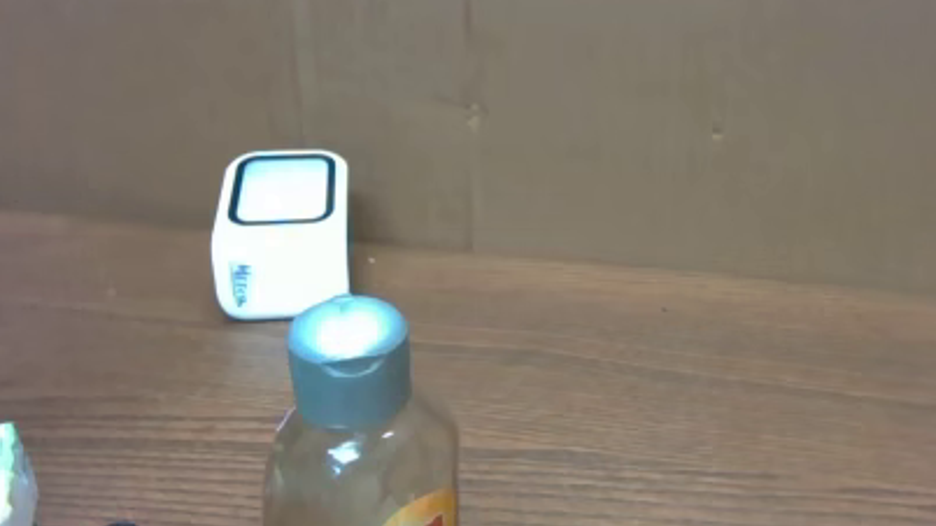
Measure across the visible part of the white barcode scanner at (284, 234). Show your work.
Real span ≈ 8.8 cm
Edge pixels: (212, 236), (344, 233)
Span in pixels = √((344 - 212)² + (236 - 233)²) = 132 px
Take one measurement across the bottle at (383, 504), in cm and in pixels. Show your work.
Real span ≈ 5.3 cm
Edge pixels: (267, 510), (458, 501)
Span in pixels = √((458 - 267)² + (510 - 501)²) = 191 px
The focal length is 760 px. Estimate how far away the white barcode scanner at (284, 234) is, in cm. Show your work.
Depth = focal length × real span / span in pixels = 760 × 8.8 / 132 = 50.7 cm
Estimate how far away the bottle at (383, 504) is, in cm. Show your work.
Depth = focal length × real span / span in pixels = 760 × 5.3 / 191 = 21.1 cm
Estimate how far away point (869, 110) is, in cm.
55.4
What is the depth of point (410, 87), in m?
0.60
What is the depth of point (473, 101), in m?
0.60
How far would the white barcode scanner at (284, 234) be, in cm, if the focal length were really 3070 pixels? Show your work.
Depth = focal length × real span / span in pixels = 3070 × 8.8 / 132 = 204.7 cm
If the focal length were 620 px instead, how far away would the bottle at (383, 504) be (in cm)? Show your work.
Depth = focal length × real span / span in pixels = 620 × 5.3 / 191 = 17.2 cm
